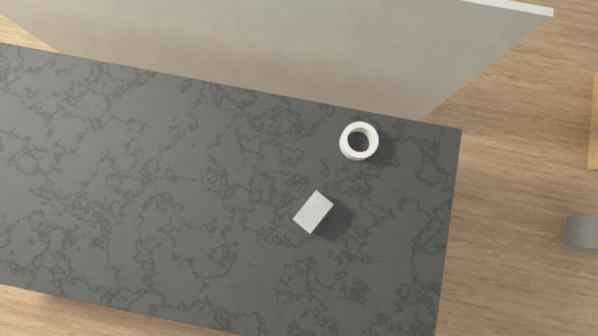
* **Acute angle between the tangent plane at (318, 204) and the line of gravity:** 90°
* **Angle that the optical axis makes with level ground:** 82°
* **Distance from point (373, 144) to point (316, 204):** 24.7 centimeters
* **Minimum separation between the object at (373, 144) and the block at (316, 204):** 14.5 centimeters
